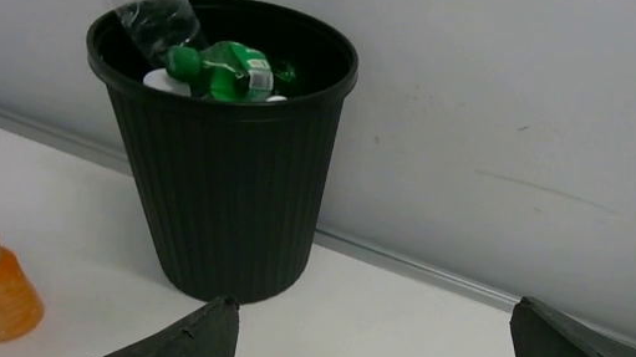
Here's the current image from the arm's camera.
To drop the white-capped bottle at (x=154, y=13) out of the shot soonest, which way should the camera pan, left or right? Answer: right
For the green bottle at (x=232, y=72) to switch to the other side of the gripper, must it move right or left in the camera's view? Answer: right
